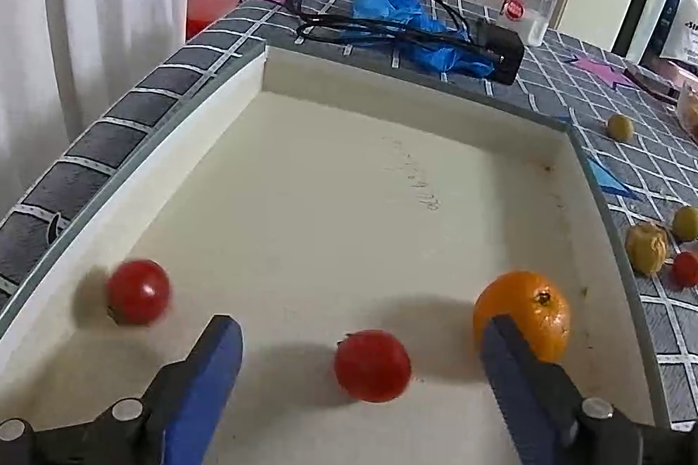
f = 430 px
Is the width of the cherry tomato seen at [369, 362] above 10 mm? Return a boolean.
true
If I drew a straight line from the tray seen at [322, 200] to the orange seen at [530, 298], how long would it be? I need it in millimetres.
around 107 mm
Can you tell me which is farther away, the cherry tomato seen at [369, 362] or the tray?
the tray
